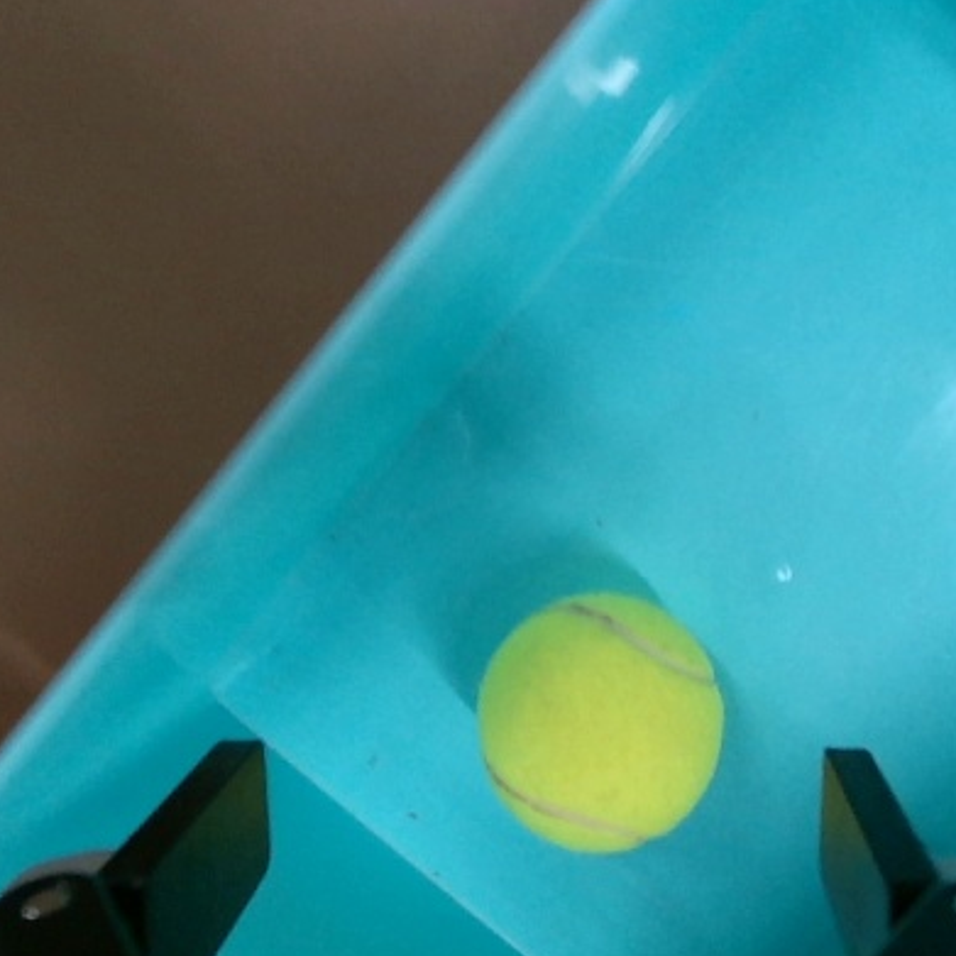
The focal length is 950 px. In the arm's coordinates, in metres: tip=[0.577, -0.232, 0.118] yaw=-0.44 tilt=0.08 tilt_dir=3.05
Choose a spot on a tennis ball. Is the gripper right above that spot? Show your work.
Tennis ball: pixel (600, 702)
Where the gripper would land: (590, 624)
Offset right in the picture ~ 0.003 m
Offset up in the picture ~ -0.016 m
Picture right, in the arm's axes = (cos(yaw), sin(yaw)) = (cos(-0.44), sin(-0.44)) = (0.905, -0.426)
Picture up, in the arm's axes = (-sin(yaw), cos(yaw)) = (0.426, 0.905)
Move = offset right * picture right + offset up * picture up = 0.003 * (0.905, -0.426) + (-0.016) * (0.426, 0.905) = (-0.004, -0.016) m
New position = tip + move = (0.577, -0.232) + (-0.004, -0.016) = (0.573, -0.248) m
Distance to move = sqrt((-0.004)**2 + (-0.016)**2) = 0.016 m
Lined up (within 0.02 m)? 0.016 < 0.02, so yes
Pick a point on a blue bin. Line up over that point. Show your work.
Blue bin: pixel (898, 304)
Where the gripper would land: (590, 624)
Offset right in the picture ~ 0.083 m
Offset up in the picture ~ 0.077 m
Picture right, in the arm's axes = (cos(yaw), sin(yaw)) = (cos(-0.44), sin(-0.44)) = (0.905, -0.426)
Picture up, in the arm's axes = (-sin(yaw), cos(yaw)) = (0.426, 0.905)
Move = offset right * picture right + offset up * picture up = 0.083 * (0.905, -0.426) + 0.077 * (0.426, 0.905) = (0.108, 0.034) m
New position = tip + move = (0.577, -0.232) + (0.108, 0.034) = (0.685, -0.198) m
Distance to move = sqrt(0.108**2 + 0.034**2) = 0.113 m
Lined up before moving (within 0.02 m)? 0.113 >= 0.02, so no
